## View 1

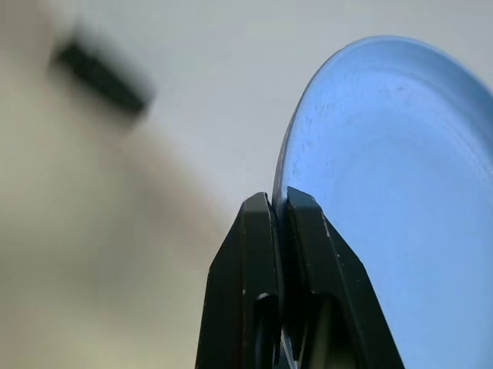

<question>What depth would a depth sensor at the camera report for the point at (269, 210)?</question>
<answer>Depth: 79 mm.</answer>
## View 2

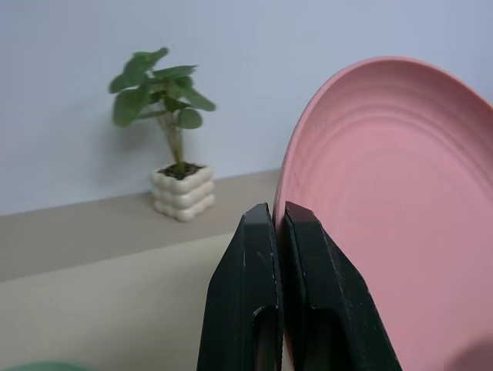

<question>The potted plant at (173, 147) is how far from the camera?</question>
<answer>The depth is 526 mm.</answer>
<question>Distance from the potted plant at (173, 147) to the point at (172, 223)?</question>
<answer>Close to 129 mm.</answer>
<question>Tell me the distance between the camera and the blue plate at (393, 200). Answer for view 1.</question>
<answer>142 mm from the camera.</answer>
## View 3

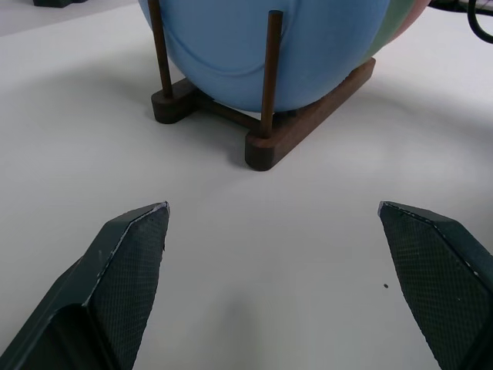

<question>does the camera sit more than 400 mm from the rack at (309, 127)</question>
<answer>no</answer>
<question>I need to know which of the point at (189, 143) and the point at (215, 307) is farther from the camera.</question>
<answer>The point at (189, 143) lies farther out.</answer>
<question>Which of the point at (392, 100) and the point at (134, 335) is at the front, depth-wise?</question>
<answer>The point at (134, 335), I think.</answer>
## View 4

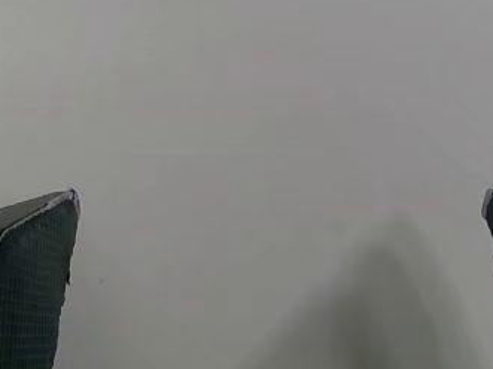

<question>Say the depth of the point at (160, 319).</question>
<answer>About 103 mm from the camera.</answer>
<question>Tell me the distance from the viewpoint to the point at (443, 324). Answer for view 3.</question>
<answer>The camera is 70 mm from the point at (443, 324).</answer>
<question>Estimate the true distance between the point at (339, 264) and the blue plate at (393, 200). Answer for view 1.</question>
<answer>About 92 mm, straight-line.</answer>
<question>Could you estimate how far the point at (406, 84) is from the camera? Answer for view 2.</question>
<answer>Close to 161 mm.</answer>
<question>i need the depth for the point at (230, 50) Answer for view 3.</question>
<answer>The camera is 196 mm from the point at (230, 50).</answer>
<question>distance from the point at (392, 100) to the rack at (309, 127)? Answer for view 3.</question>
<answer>Roughly 112 mm in a straight line.</answer>
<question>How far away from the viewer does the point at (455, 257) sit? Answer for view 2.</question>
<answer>Depth: 152 mm.</answer>
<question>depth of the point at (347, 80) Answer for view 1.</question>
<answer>Looks like 137 mm.</answer>
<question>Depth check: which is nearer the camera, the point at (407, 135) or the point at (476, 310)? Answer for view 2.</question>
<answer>The point at (476, 310) is nearer.</answer>
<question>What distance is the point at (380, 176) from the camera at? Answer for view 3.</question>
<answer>Roughly 212 mm from the viewpoint.</answer>
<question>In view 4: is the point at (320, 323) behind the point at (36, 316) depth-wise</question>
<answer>yes</answer>
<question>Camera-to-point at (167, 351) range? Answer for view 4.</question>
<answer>100 mm or so.</answer>
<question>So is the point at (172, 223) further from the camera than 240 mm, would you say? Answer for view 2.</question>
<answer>yes</answer>
